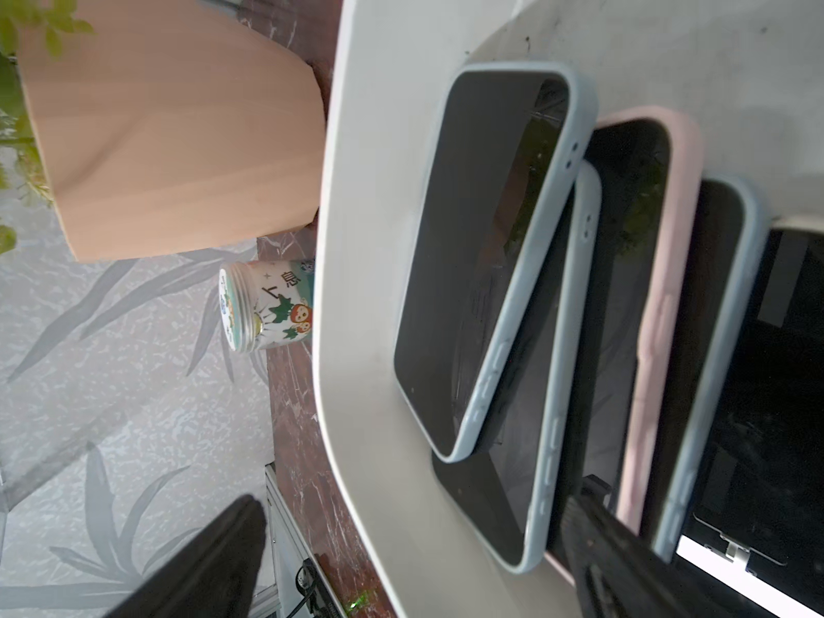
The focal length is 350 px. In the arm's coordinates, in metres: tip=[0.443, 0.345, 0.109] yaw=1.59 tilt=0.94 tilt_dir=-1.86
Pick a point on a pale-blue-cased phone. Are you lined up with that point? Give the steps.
Pale-blue-cased phone: at (546, 427)
Where the gripper would land if lowered vertically: (533, 438)
Offset right in the image ≈ 0.005 m
Offset up in the image ≈ 0.007 m
Image right, in the arm's axes = (cos(yaw), sin(yaw)) = (cos(1.59), sin(1.59)) = (-0.019, 1.000)
Image up, in the arm's axes = (-sin(yaw), cos(yaw)) = (-1.000, -0.019)
Move = offset right × image right + offset up × image up = 0.005 × (-0.019, 1.000) + 0.007 × (-1.000, -0.019) = (-0.007, 0.005) m
Goal = tip + move = (0.443, 0.345) + (-0.007, 0.005) = (0.436, 0.350) m
Length of the move = √((-0.007)² + 0.005²) = 0.009 m
Lined up (within 0.02 m)? 0.009 < 0.02, so yes
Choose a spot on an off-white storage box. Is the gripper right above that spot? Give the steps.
Off-white storage box: at (374, 267)
Where the gripper would land if lowered vertically: (533, 438)
Offset right in the image ≈ -0.089 m
Offset up in the image ≈ 0.052 m
Image right, in the arm's axes = (cos(yaw), sin(yaw)) = (cos(1.59), sin(1.59)) = (-0.019, 1.000)
Image up, in the arm's axes = (-sin(yaw), cos(yaw)) = (-1.000, -0.019)
Move = offset right × image right + offset up × image up = -0.089 × (-0.019, 1.000) + 0.052 × (-1.000, -0.019) = (-0.050, -0.090) m
Goal = tip + move = (0.443, 0.345) + (-0.050, -0.090) = (0.393, 0.255) m
Length of the move = √((-0.050)² + (-0.090)²) = 0.103 m
Lined up (within 0.02 m)? 0.103 ≥ 0.02, so no
